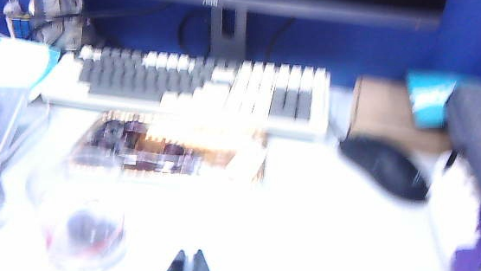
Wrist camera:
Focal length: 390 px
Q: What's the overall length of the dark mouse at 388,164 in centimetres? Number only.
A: 11.1
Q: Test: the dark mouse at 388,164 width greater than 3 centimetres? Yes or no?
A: yes
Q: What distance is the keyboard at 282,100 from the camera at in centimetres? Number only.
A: 59.3
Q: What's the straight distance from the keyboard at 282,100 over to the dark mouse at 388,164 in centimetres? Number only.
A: 18.1
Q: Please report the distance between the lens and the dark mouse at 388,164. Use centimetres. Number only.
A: 46.9
